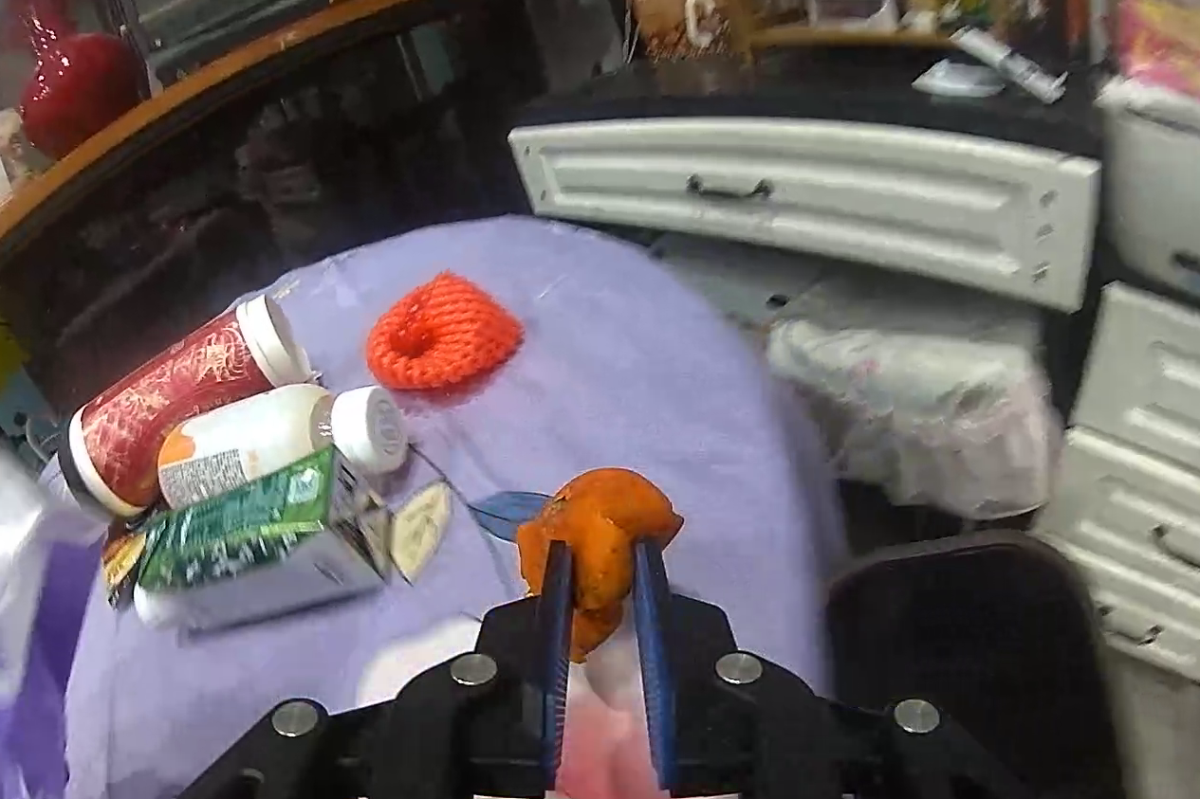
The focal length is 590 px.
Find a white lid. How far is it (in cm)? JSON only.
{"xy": [366, 424], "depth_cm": 22.5}
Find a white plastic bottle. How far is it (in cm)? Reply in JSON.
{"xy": [213, 453], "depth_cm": 22.4}
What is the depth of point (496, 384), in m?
0.291
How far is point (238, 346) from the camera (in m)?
0.275
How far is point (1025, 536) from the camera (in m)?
0.302
